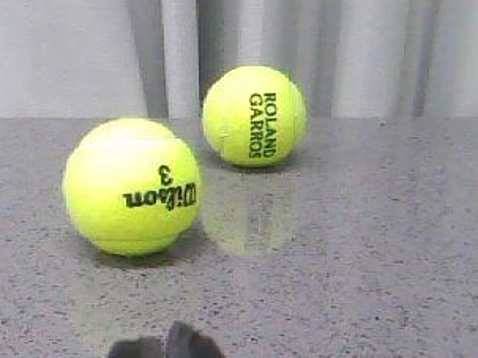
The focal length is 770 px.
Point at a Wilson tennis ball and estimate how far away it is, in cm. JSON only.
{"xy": [131, 177], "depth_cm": 35.5}
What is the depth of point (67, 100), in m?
0.653
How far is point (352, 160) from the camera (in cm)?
53.7
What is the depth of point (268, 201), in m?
0.464
